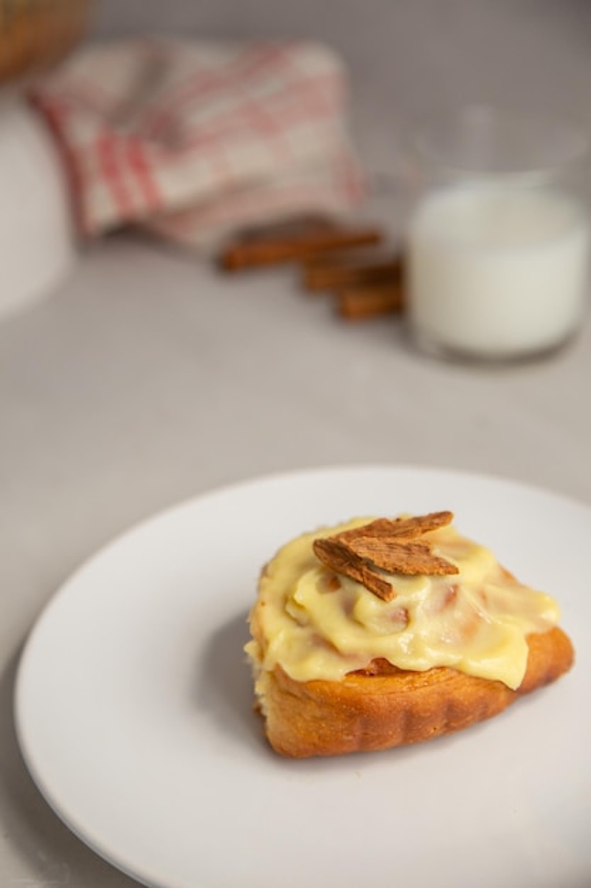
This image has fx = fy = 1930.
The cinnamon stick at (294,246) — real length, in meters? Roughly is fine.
0.09 meters

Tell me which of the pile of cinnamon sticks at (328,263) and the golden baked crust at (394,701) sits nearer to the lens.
the golden baked crust

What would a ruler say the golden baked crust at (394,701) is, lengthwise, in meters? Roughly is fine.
0.11 meters

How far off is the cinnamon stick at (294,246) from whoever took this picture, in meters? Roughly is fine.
1.02 meters

